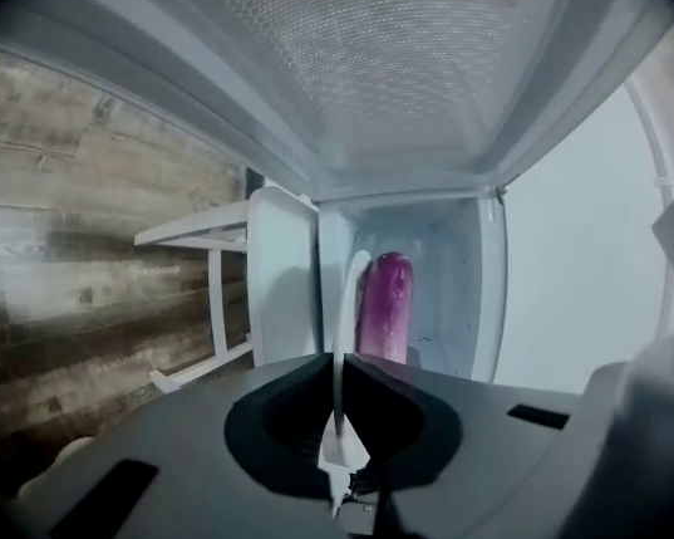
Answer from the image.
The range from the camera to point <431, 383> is 0.066 meters.
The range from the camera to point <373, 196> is 0.218 meters.
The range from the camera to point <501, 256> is 0.183 meters.
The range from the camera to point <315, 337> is 0.250 meters.
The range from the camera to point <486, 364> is 0.195 meters.
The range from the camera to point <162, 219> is 0.367 meters.
